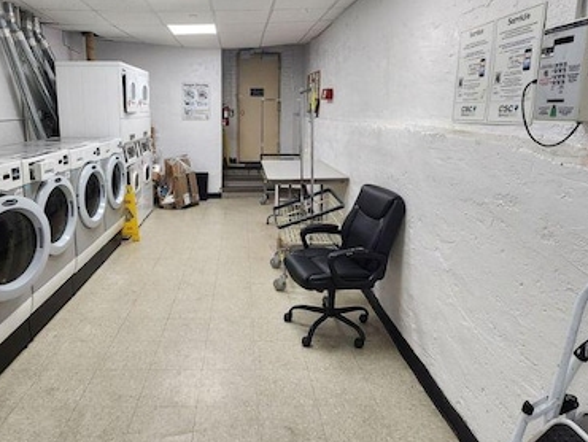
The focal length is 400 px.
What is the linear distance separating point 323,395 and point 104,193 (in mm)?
2484

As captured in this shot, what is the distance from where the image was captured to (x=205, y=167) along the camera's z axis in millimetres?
6091

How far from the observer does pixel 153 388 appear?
80.4 inches

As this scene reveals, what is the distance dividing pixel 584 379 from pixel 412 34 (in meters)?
1.89

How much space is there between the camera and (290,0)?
10.8 feet

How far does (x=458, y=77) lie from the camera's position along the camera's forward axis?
73.0 inches

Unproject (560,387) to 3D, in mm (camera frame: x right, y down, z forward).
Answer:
(685, 425, 1194)

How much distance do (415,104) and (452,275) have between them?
39.8 inches

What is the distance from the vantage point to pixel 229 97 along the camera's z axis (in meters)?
6.88

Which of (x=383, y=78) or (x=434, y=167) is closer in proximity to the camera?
(x=434, y=167)

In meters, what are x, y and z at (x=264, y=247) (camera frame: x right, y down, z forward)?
(-0.34, 0.24, 4.13)

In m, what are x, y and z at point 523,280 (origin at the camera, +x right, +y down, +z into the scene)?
(0.77, 0.19, 1.50)

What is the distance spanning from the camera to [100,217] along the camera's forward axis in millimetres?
3201

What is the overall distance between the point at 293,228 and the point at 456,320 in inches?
105

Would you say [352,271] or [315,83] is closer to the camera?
[352,271]

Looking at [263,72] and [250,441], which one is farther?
[263,72]

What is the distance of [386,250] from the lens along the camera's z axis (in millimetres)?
2456

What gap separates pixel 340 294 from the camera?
3263mm

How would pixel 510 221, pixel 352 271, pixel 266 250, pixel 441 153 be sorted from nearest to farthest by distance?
pixel 510 221 < pixel 441 153 < pixel 352 271 < pixel 266 250

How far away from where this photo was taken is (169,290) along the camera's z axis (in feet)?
10.1

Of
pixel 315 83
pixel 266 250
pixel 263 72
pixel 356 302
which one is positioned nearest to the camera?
pixel 356 302

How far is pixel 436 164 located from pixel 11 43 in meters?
3.67

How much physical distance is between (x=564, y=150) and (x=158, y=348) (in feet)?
7.13
